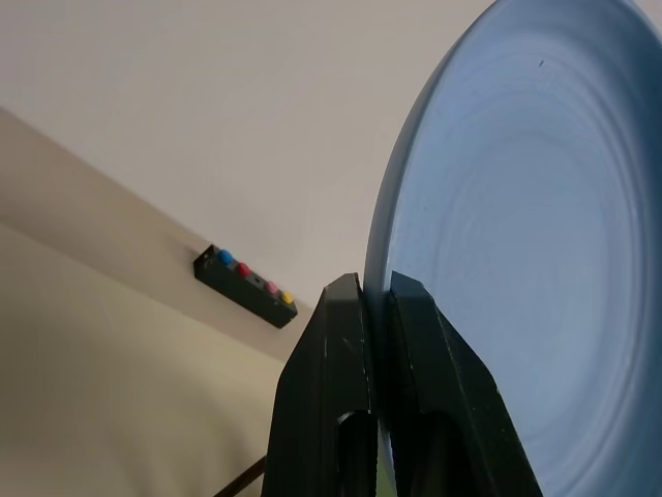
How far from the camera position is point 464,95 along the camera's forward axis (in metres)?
0.119

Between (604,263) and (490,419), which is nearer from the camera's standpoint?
(490,419)

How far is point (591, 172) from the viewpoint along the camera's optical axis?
6.39 inches

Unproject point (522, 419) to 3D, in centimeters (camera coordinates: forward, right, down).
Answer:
(14.3, 6.8, 5.9)

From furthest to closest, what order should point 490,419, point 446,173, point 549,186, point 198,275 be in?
point 198,275, point 549,186, point 446,173, point 490,419

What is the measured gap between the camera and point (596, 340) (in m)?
0.172

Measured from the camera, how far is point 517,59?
13.0 cm

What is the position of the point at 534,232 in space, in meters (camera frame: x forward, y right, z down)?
(0.146, 0.073, -0.007)

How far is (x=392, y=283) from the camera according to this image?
3.30 inches

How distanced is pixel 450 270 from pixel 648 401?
13.0cm

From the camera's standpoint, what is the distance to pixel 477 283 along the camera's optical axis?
0.129 meters

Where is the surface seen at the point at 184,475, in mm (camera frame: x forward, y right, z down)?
(299, -106, 165)

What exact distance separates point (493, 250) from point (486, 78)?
0.176ft

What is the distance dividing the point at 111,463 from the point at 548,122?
1.012ft

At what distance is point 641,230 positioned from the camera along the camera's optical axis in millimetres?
182

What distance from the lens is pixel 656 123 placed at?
0.174 metres

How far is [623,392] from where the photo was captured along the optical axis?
0.174 m

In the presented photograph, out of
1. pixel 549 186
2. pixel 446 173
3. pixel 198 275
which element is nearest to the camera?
pixel 446 173

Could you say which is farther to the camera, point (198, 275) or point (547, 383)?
point (198, 275)

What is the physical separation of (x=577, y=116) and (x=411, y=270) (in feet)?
0.332

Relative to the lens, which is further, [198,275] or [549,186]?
[198,275]
